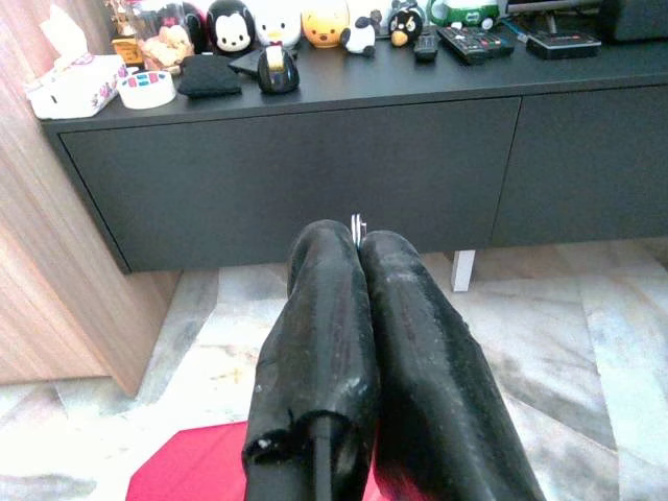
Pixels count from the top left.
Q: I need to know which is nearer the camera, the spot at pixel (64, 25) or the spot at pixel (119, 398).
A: spot at pixel (64, 25)
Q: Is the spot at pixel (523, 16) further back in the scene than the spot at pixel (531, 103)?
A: Yep.
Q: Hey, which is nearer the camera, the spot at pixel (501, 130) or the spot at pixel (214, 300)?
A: spot at pixel (501, 130)
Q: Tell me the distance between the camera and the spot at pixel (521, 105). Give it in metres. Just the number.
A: 0.699
